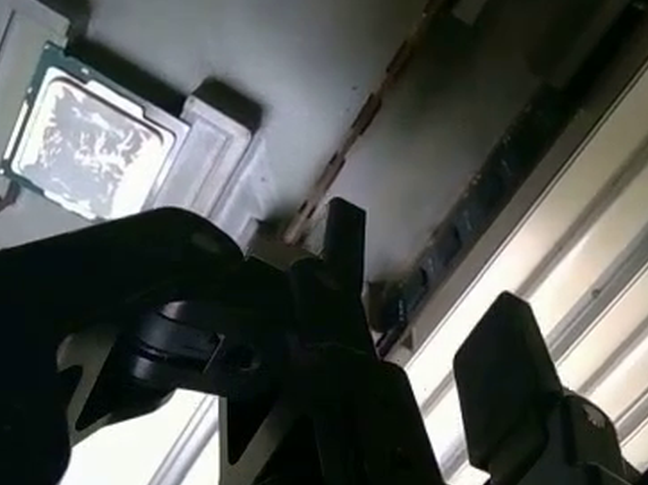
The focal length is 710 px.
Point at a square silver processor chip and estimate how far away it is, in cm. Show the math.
Pixel: (97, 147)
Edge pixels: (25, 109), (158, 184)
Size in pixels = sqrt((158 - 25)**2 + (184 - 109)**2) = 153 px
True size ~ 3.5 cm
Distance = focal length * true size / size in pixels = 710 * 3.5 / 153 = 16.2 cm
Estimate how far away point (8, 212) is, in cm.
19.2
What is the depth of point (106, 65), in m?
0.174
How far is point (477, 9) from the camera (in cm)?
15.4
